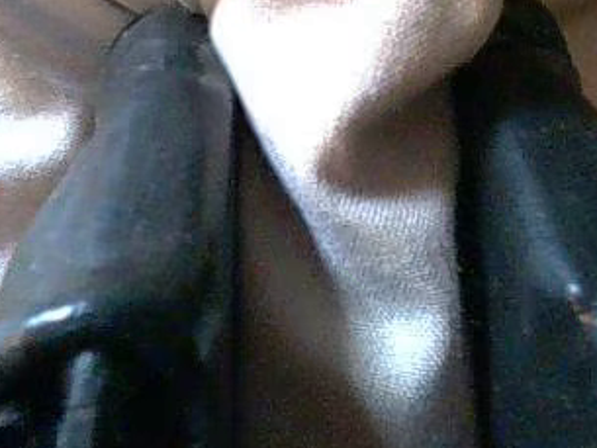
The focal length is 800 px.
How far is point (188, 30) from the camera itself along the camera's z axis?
0.07 m

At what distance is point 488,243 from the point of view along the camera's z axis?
0.06 metres

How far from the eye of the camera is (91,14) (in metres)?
0.09

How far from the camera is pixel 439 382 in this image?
0.06 metres

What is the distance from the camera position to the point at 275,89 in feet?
0.21

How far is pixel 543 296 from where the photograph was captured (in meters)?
0.06

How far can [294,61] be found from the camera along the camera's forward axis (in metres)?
0.06

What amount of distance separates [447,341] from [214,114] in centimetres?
2.6

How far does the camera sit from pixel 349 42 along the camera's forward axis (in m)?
0.06

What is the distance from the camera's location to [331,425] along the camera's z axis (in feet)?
0.21

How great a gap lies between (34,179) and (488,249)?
0.158 ft

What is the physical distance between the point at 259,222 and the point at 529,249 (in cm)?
2.2

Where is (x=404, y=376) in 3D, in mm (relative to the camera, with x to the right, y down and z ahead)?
(8, 12, 63)

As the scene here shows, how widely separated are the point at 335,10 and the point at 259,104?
0.40 inches

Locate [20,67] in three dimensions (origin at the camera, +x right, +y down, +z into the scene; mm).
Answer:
(-30, -17, 84)

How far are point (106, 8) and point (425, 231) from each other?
47 mm

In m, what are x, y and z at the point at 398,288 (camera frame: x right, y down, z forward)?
(0.008, 0.005, 0.063)
